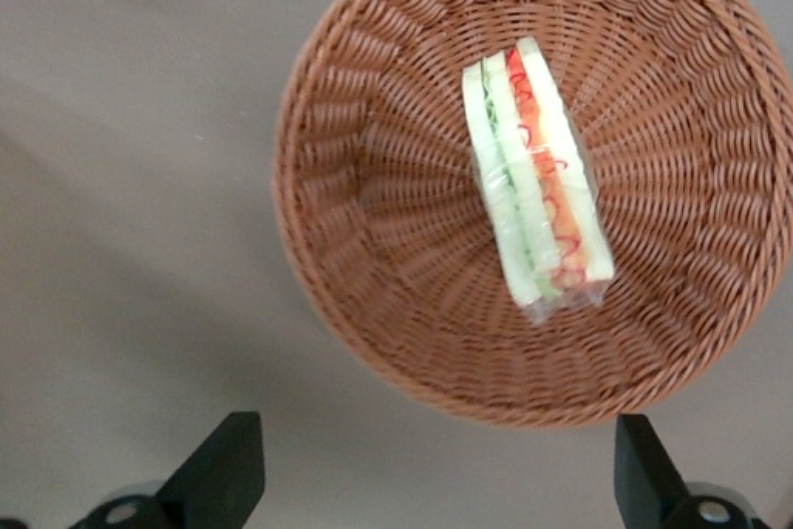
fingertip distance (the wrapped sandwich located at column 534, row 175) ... 14.5 centimeters
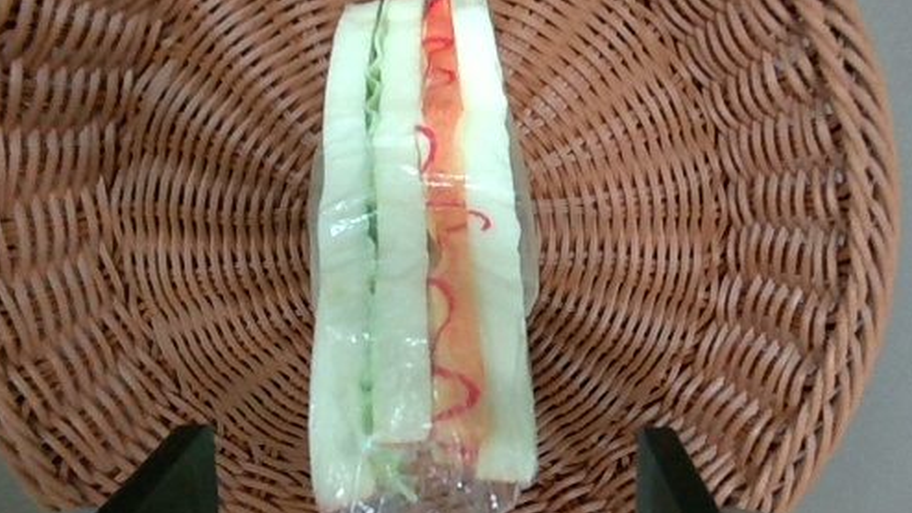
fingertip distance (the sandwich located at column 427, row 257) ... 4.2 centimeters
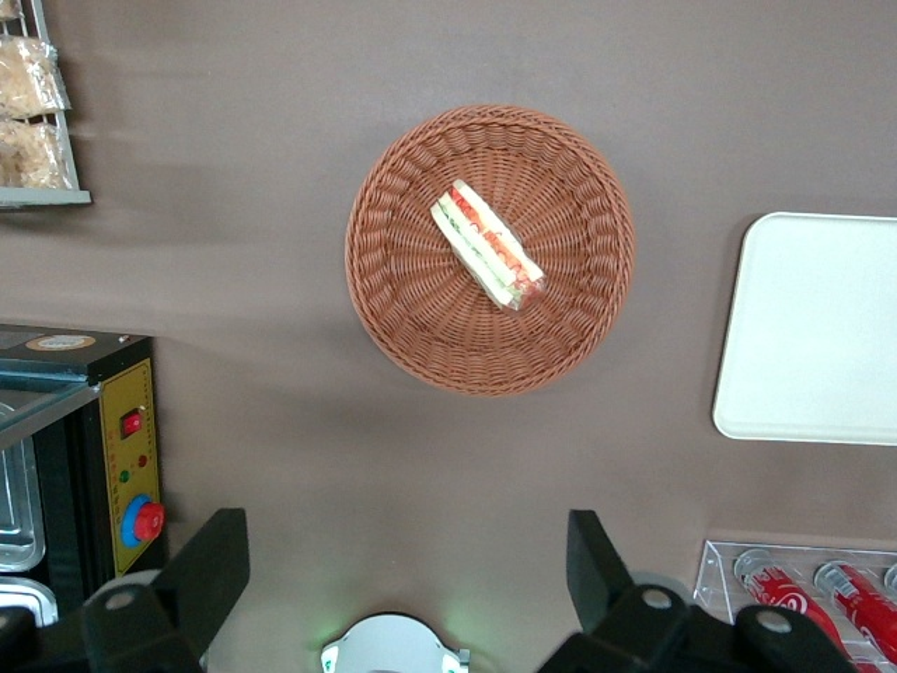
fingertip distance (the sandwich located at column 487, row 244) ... 37.6 centimeters
